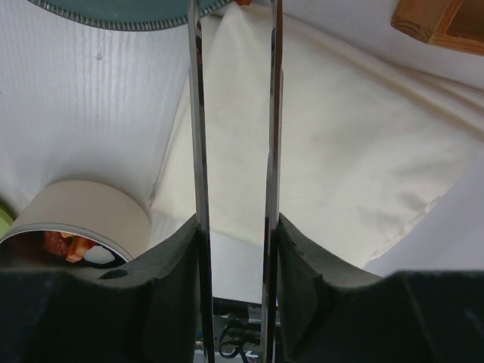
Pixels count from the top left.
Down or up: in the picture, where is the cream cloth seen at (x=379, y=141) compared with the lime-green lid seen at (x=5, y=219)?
up
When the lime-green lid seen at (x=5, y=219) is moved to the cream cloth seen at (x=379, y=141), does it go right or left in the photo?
right
